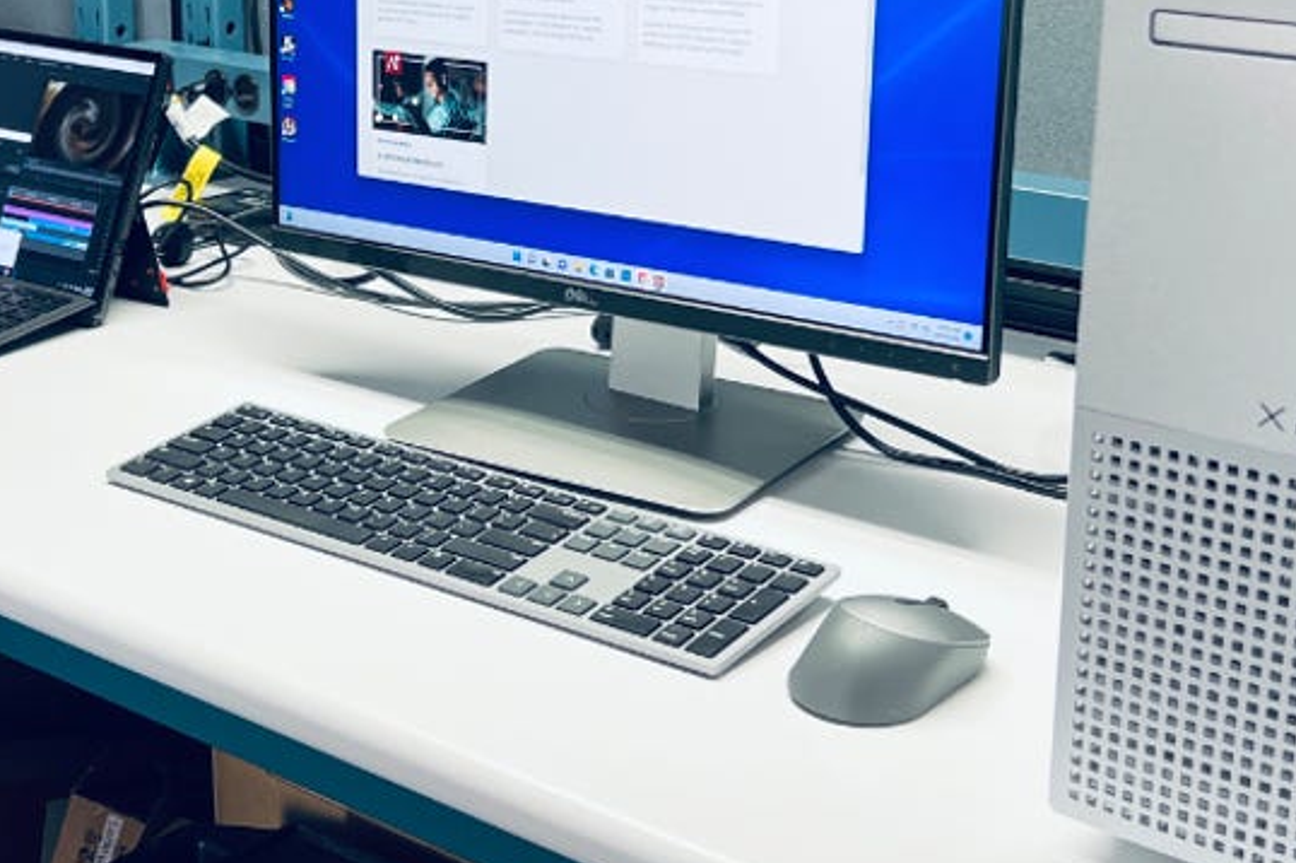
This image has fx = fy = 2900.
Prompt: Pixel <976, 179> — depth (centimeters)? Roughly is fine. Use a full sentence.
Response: Pixel <976, 179> appears at a camera distance of 152 cm.

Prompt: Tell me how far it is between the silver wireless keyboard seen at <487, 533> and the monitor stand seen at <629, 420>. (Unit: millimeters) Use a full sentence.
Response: The distance separating the silver wireless keyboard seen at <487, 533> and the monitor stand seen at <629, 420> is roughly 183 mm.

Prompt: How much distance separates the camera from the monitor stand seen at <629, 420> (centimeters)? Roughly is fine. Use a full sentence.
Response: From where the picture was taken, the monitor stand seen at <629, 420> is about 169 cm away.

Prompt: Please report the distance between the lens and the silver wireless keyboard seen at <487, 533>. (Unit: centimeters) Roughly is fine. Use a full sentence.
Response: The silver wireless keyboard seen at <487, 533> lies at roughly 153 cm from the camera.

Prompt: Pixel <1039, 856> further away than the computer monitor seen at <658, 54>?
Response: No.

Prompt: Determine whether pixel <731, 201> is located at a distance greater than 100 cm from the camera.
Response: Yes.

